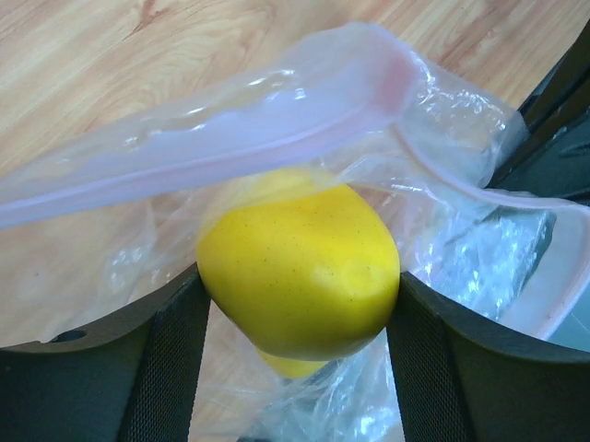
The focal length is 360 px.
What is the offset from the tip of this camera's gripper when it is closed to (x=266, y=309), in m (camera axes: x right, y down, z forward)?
(-0.009, 0.006, -0.038)

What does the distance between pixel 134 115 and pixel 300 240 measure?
132mm

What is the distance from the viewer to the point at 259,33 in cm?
21.1

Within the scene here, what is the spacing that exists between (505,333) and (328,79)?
18.8 cm

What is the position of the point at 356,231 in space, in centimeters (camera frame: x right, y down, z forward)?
(1.8, 0.3, 11.8)

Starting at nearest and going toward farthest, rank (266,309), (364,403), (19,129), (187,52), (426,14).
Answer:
(266,309) → (19,129) → (187,52) → (364,403) → (426,14)

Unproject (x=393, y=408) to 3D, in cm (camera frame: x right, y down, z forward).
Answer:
(5.9, 11.9, 22.9)

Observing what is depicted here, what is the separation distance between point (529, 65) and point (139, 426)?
0.337 metres

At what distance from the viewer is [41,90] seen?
17.6cm

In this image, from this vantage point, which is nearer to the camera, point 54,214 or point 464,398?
point 464,398

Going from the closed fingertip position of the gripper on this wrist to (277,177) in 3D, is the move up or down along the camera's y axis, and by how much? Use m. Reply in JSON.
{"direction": "up", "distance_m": 0.037}

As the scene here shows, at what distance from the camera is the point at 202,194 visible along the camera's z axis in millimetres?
200

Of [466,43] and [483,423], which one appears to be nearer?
[483,423]

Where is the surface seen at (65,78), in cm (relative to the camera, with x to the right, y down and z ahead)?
(-11.9, -7.3, 17.9)

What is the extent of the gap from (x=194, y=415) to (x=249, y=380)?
0.034 m

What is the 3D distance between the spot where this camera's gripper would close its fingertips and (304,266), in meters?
0.041

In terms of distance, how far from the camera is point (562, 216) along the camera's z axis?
0.130 meters

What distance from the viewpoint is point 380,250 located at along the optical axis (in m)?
0.118

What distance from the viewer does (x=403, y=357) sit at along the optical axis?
118 millimetres

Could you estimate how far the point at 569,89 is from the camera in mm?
115

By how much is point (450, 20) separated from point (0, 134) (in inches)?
11.15

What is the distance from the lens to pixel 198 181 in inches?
7.90

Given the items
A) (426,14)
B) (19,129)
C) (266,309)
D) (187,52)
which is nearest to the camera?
(266,309)

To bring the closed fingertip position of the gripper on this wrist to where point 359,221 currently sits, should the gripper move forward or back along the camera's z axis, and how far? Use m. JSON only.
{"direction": "back", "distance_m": 0.028}

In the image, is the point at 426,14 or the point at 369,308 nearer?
the point at 369,308

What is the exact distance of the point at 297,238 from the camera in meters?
0.113

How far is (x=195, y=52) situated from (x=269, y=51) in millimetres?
43
